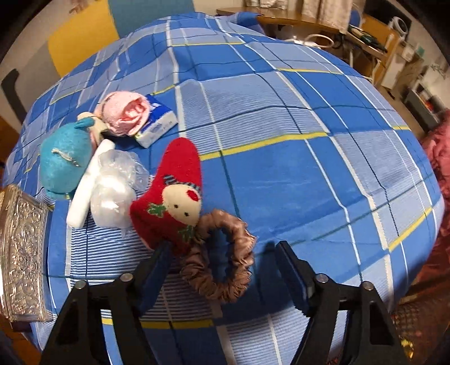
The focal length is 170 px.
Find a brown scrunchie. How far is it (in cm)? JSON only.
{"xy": [196, 271], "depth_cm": 12.0}
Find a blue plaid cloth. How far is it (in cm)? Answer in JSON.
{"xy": [305, 152], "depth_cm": 16.6}
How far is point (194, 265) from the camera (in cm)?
12.4
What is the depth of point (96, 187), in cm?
12.3
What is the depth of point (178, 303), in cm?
12.0
